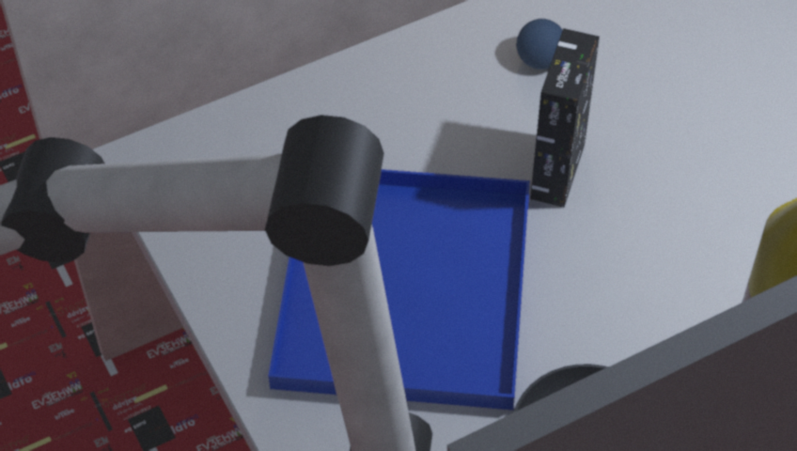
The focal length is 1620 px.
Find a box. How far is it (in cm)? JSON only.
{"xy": [563, 116], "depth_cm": 159.7}
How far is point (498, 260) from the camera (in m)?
1.667
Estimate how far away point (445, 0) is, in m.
2.260
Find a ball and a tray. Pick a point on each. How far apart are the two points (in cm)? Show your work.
Ball: pixel (538, 42), depth ≈ 178.5 cm
Tray: pixel (430, 291), depth ≈ 164.4 cm
Offset across the image ≈ 29.4 cm
Depth offset = 178.5 - 164.4 = 14.1 cm
Distance = √(offset across the image² + depth offset²) = √(29.4² + 14.1²) = 32.6 cm
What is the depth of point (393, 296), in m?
1.641
